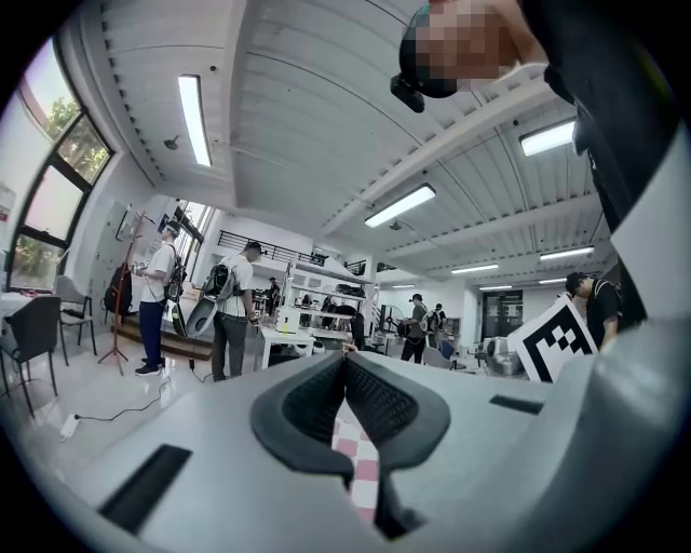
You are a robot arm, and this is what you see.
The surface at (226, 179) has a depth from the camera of 2.2 m.
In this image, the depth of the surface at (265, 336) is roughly 1.5 m.
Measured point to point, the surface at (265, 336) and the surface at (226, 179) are 2.7 m apart.
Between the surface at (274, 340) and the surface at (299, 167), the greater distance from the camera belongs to the surface at (299, 167).
